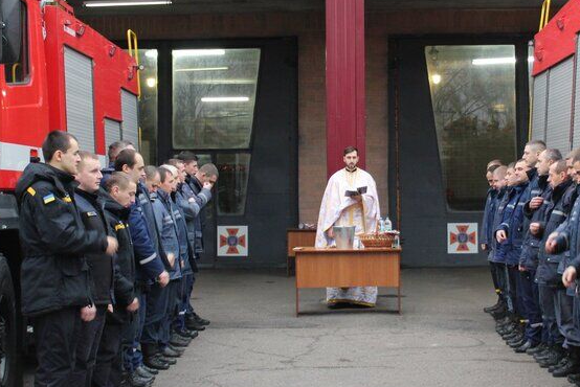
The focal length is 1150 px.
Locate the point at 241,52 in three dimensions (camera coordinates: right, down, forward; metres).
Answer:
(-0.80, -2.33, 19.05)

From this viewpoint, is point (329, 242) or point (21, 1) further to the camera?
point (329, 242)

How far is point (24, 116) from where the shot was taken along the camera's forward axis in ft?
27.6

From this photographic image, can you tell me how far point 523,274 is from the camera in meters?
10.4

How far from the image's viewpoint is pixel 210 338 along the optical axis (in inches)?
450

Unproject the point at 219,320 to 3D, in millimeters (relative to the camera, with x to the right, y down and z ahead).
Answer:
(-774, 1396, 12773)

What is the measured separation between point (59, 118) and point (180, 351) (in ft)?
8.05

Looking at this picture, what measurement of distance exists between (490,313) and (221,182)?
7.06m

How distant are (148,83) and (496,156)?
5878mm

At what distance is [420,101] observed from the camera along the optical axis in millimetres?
18731

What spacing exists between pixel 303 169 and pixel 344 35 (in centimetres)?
500

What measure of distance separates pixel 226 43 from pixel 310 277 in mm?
7606

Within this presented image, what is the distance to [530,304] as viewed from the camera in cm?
1036

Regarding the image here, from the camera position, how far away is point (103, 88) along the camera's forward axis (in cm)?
1136

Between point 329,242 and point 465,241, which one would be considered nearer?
point 329,242

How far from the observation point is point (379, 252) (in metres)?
12.4

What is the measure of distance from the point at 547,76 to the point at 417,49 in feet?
24.4

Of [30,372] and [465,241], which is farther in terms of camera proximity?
[465,241]

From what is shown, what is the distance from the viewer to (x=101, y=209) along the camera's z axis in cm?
675

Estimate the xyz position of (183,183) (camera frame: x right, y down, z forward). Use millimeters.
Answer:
(-1070, -102, 11689)

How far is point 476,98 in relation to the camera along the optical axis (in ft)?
61.4

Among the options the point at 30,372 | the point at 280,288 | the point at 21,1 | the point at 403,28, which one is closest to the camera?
the point at 21,1

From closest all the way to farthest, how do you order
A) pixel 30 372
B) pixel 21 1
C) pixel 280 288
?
pixel 21 1
pixel 30 372
pixel 280 288
